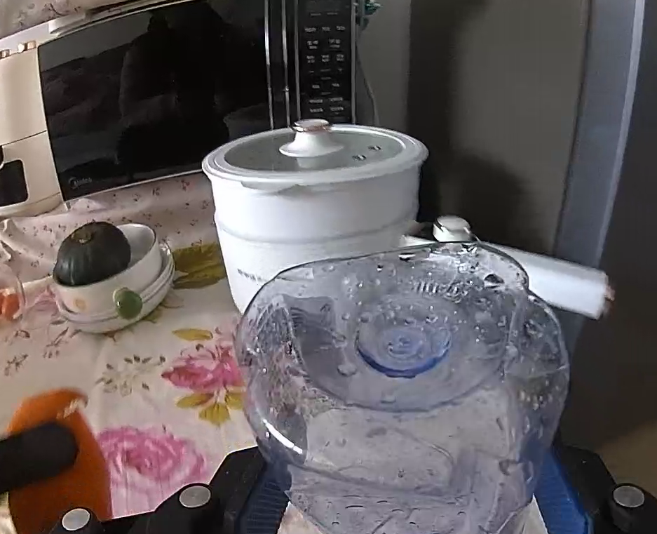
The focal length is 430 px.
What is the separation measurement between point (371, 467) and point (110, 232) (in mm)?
511

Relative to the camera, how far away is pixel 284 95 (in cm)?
54.3

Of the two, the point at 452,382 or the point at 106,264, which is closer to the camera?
the point at 452,382

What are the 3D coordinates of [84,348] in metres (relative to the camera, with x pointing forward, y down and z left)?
(0.461, 0.089, 0.303)

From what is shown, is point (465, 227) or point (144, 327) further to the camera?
point (144, 327)

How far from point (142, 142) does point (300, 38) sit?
25.1cm

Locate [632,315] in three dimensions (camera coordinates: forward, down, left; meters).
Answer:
(0.407, 0.051, -0.348)

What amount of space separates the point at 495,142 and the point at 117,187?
1.742 ft

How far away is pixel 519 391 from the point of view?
7.7 centimetres

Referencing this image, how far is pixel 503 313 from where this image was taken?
0.281 feet

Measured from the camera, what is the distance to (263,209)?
373mm

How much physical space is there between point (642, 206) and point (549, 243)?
12.4 cm

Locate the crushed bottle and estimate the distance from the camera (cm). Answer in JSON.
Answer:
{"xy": [409, 409], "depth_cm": 7.9}

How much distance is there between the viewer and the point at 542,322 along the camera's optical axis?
0.085 metres

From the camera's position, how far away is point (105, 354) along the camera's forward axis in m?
0.449

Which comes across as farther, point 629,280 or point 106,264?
point 106,264

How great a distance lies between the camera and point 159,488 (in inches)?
11.76

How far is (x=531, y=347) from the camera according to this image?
81mm
